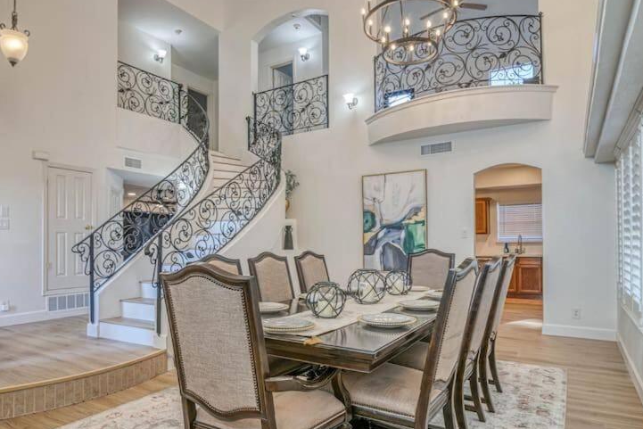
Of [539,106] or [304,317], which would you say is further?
[539,106]

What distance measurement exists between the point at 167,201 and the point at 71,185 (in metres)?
2.27

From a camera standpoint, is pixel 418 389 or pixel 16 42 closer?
pixel 418 389

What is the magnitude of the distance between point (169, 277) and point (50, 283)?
482 centimetres

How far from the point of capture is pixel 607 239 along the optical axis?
528cm

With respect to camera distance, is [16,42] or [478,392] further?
[16,42]

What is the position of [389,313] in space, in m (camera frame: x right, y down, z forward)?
(0.38, 0.56, 2.45)

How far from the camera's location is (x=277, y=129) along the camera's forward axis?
783 centimetres

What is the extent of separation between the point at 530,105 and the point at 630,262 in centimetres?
253

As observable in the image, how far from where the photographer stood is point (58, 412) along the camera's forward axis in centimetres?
294

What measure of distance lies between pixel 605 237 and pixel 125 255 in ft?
20.7

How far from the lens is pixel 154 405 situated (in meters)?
3.09

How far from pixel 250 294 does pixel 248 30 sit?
7905 mm

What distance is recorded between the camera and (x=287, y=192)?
7.42 m

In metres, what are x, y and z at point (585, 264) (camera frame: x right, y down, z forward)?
(3.16, 0.61, 5.38)

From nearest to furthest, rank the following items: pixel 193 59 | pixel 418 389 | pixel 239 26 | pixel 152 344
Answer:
pixel 418 389 → pixel 152 344 → pixel 239 26 → pixel 193 59

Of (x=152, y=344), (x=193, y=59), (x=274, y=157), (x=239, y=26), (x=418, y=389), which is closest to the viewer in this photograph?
(x=418, y=389)

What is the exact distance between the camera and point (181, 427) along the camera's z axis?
2.70 meters

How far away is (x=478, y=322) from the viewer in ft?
8.18

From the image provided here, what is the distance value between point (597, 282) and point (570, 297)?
335 millimetres

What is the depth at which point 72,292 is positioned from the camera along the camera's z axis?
5.77 meters

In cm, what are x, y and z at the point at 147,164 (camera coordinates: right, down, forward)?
(-280, -80, 693)

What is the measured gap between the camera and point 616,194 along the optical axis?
201 inches
